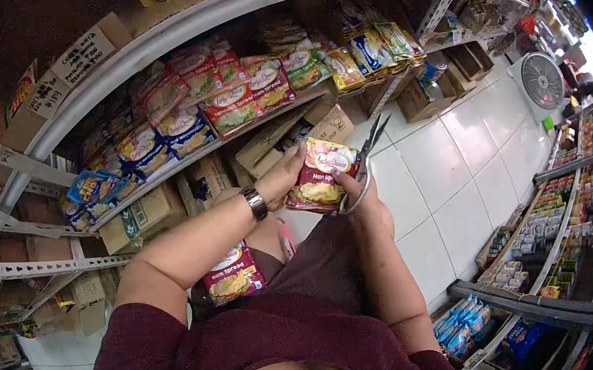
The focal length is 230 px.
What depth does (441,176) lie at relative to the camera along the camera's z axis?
103.6 centimetres

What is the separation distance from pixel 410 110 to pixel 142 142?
1100 mm

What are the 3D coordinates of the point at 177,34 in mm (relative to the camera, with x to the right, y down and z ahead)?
(-140, -188, 211)

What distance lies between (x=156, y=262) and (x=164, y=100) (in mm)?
304

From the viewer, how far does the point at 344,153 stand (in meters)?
0.38

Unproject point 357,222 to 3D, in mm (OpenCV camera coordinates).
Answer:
(107, 64, 388)

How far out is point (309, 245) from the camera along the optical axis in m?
0.49

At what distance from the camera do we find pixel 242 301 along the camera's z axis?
1.193 feet

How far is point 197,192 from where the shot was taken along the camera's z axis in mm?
725

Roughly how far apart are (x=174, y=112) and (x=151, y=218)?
0.32 m

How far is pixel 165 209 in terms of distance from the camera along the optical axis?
55.6 centimetres

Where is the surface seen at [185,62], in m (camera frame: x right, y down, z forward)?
(-0.220, -0.253, 0.382)

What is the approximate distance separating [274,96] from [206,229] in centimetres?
32.6

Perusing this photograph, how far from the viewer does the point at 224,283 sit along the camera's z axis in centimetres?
37.7

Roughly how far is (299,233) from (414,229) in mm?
558

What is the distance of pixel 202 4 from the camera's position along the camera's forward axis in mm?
193

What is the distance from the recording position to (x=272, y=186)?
0.35 m
